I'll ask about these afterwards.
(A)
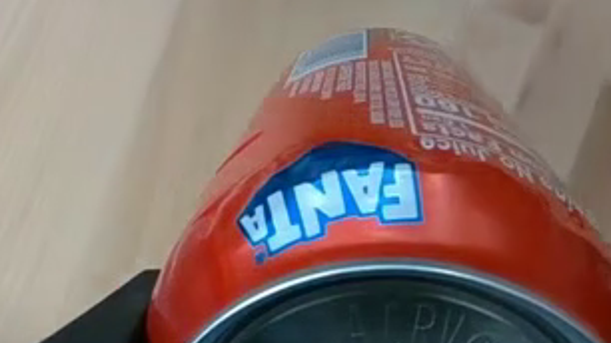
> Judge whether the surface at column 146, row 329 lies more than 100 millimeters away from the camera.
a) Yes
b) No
b)
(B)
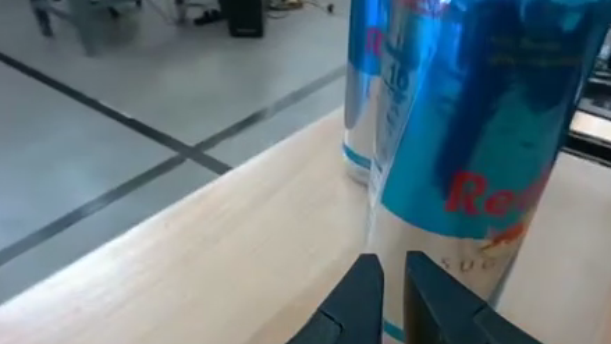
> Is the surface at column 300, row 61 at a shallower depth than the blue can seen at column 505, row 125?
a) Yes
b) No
b)
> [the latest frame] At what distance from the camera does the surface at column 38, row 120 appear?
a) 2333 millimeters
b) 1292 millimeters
a)
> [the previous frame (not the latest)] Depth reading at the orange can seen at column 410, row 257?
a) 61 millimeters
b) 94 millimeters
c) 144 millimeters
a)
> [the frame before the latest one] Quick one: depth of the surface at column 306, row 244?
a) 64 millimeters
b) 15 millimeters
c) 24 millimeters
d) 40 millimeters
a)
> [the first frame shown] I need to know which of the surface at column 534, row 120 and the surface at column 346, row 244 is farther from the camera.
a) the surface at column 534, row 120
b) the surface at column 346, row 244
a)
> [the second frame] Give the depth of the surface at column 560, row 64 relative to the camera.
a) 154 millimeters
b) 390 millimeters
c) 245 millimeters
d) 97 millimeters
d)
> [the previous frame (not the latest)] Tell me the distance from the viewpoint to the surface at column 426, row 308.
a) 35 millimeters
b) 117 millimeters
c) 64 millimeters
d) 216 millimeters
c)
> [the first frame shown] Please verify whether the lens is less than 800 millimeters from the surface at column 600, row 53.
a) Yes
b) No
a)
